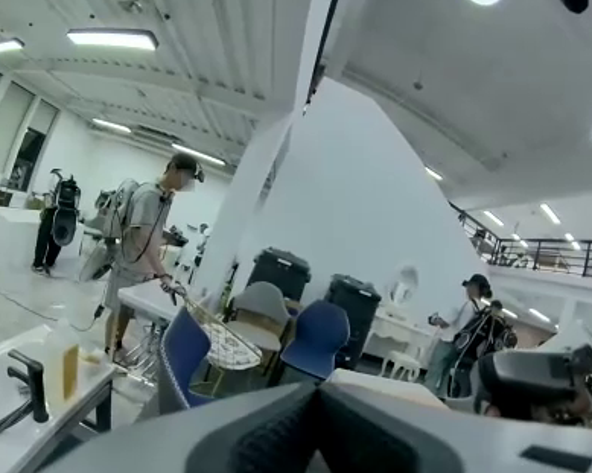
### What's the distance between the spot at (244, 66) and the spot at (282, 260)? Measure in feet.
6.3

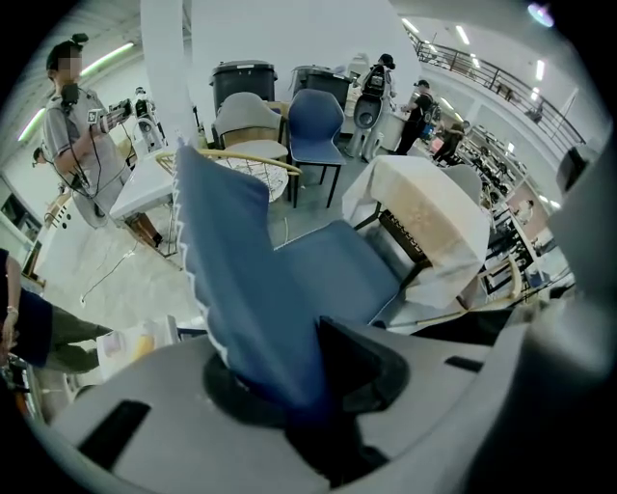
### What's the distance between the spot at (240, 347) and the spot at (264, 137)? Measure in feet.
4.6

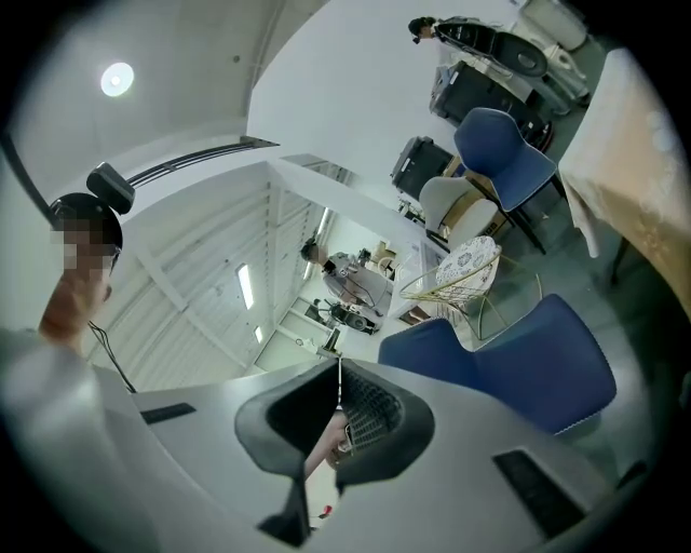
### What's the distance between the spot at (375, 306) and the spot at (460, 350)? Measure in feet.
3.7

